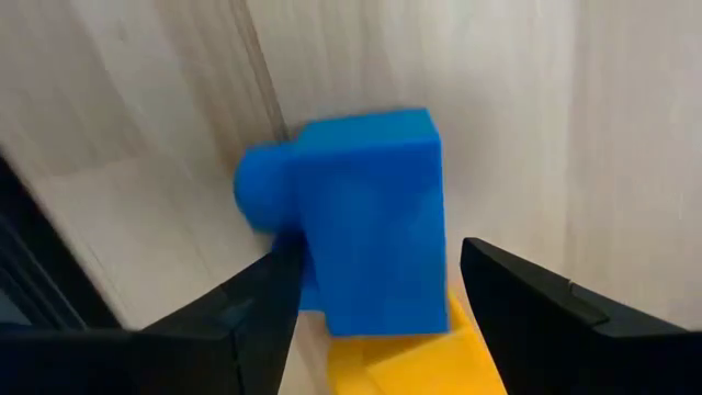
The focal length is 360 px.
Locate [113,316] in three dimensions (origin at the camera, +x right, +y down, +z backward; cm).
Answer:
(-9.7, 4.9, -14.6)

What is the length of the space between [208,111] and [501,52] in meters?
0.092

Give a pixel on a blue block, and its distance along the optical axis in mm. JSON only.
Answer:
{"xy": [368, 219], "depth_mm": 92}

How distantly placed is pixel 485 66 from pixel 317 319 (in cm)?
11.5

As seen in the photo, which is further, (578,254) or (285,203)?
(578,254)

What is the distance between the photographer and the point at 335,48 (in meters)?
0.105

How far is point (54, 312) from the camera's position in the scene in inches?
5.45

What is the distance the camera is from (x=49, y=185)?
0.392 ft

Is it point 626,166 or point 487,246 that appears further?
point 626,166

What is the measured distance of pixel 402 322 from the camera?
0.106 m

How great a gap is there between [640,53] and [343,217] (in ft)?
0.346

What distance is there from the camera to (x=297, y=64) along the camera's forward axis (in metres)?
0.106

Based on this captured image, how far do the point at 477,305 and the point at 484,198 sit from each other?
4.7 cm

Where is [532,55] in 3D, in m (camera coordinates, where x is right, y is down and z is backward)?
(0.056, -0.043, -0.108)

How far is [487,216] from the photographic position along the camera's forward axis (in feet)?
0.433

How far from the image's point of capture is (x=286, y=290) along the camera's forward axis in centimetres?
8.4

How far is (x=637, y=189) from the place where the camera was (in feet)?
0.427

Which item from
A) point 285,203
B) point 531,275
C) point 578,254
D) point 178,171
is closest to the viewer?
point 531,275

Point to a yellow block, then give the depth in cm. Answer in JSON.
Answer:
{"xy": [407, 362], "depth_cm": 12.3}
